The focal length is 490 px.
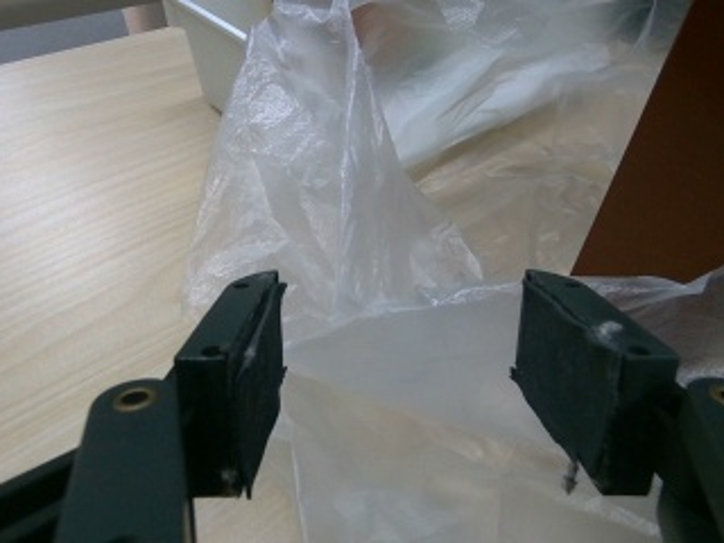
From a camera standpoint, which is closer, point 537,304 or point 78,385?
point 537,304

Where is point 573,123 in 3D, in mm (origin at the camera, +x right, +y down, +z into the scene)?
(135, -95, 312)

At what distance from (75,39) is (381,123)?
1.772 meters

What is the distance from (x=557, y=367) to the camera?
0.287ft

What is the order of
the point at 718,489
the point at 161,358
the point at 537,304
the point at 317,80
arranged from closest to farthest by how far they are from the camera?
the point at 718,489 < the point at 537,304 < the point at 317,80 < the point at 161,358

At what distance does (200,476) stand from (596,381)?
6.2cm

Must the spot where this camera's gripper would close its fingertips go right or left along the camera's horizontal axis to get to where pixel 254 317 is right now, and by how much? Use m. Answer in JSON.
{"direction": "left", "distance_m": 0.028}

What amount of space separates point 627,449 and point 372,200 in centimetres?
10.3

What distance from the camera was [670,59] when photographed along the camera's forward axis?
0.406ft

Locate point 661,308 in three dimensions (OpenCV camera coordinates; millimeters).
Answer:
(78, 10, 128)

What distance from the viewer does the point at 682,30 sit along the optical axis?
119 mm

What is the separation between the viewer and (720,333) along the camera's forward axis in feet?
0.450

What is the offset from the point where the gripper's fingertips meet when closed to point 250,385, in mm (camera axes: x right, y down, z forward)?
(-27, 10, -36)

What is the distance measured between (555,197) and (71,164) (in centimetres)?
31.8

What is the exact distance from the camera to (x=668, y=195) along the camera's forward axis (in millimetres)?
139

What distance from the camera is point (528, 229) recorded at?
11.41 inches

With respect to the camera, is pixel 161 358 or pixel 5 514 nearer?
pixel 5 514

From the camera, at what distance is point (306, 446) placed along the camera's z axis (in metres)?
0.193

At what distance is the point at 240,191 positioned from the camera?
6.10 inches

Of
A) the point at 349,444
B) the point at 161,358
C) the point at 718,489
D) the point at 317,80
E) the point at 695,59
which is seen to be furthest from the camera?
the point at 161,358

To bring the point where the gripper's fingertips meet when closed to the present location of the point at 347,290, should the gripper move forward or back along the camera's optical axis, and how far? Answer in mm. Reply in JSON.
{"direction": "forward", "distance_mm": 27}

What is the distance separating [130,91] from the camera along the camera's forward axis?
15.85 inches

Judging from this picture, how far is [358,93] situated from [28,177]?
0.262m

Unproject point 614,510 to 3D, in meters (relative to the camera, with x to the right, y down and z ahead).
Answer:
(0.091, 0.086, 0.175)

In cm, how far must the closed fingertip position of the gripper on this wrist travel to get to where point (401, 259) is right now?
5.2

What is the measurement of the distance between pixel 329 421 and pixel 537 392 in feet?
0.397
